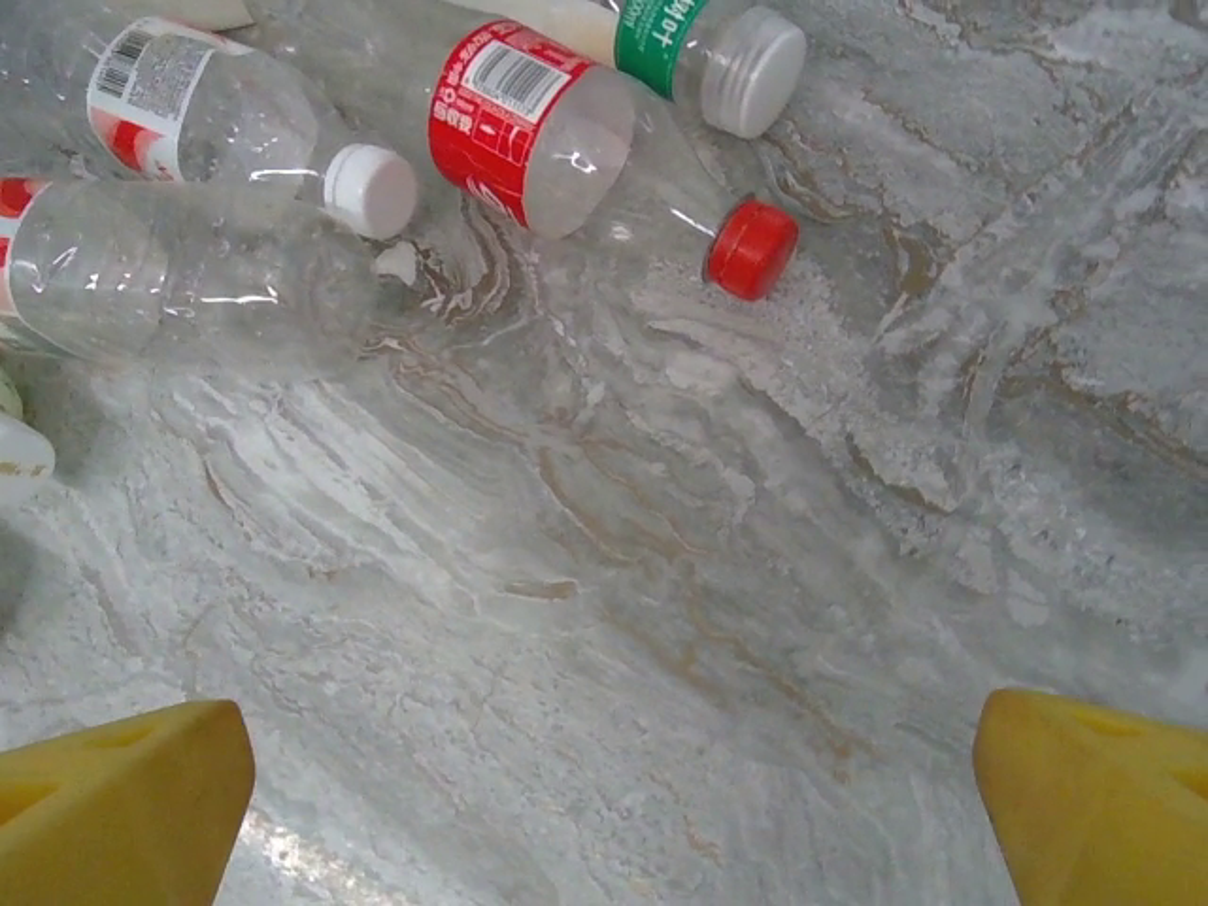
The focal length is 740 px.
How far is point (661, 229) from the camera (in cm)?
28.2
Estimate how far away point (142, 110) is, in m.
0.266
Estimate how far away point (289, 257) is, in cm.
24.9
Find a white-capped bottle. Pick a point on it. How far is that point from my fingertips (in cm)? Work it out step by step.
Where the fingertips would meet: at (614, 732), depth ≈ 9.3 cm
White-capped bottle: at (157, 99), depth ≈ 26.5 cm
Forward = object depth − fingertip depth = 26.5 − 9.3 = 17.2 cm
Right of the fingertips ≈ -16.4 cm
Down from the fingertips ≈ -16.4 cm
Distance = √(forward² + right² + down²) = √(17.2² + (-16.4)² + (-16.4)²) = 28.9 cm
